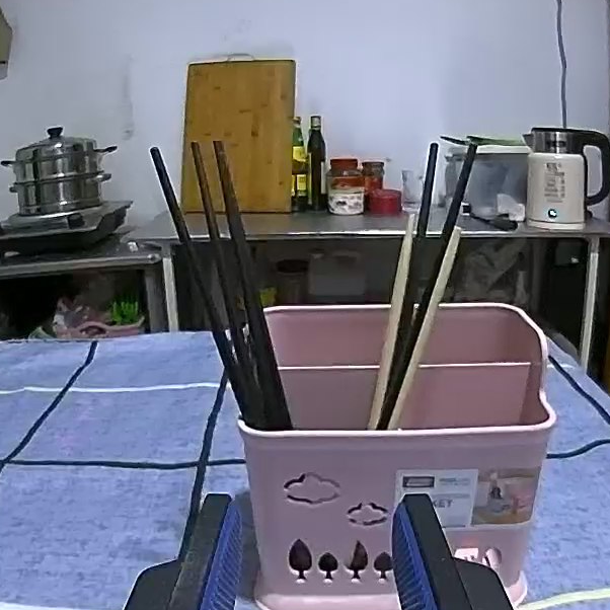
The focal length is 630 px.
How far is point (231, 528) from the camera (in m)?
0.11
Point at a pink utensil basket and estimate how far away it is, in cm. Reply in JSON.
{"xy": [470, 440], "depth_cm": 26.8}
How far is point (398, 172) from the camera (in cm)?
173.2
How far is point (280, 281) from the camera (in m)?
1.72
